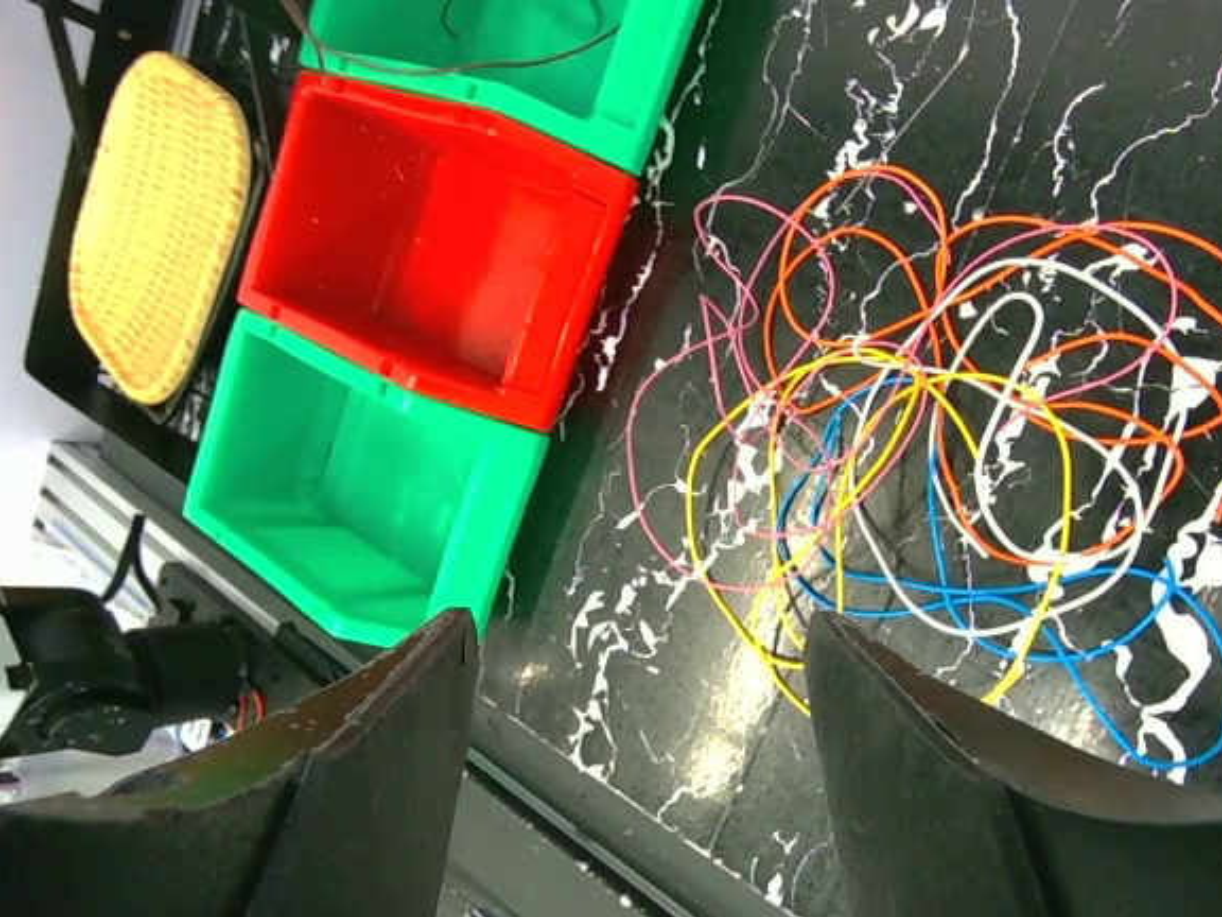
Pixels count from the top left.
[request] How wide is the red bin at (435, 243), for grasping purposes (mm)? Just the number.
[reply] 118
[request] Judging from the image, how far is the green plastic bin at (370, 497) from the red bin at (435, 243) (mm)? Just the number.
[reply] 150
